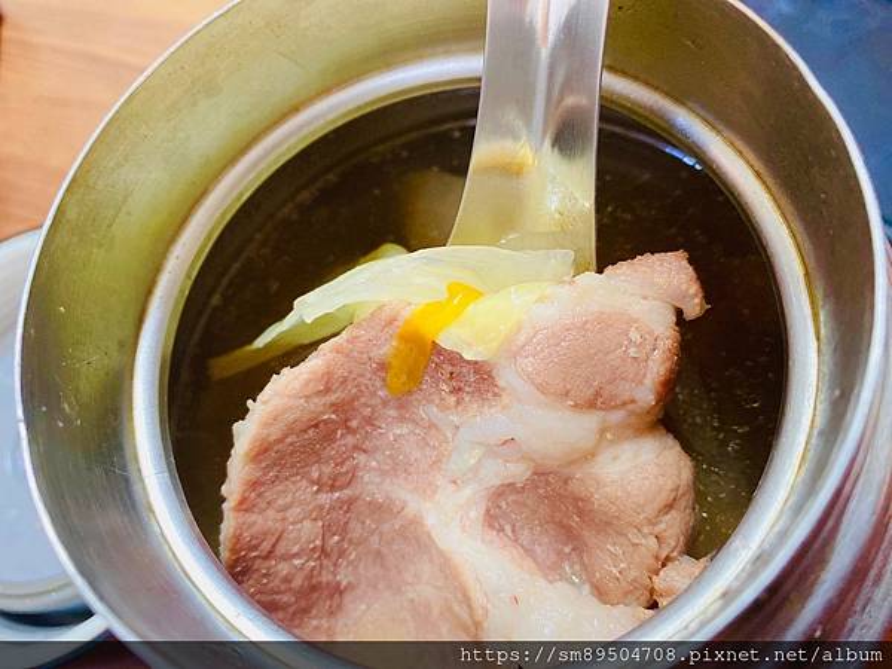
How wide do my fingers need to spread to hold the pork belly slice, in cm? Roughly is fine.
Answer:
about 6 centimetres
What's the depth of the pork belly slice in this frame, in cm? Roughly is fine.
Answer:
about 20 centimetres
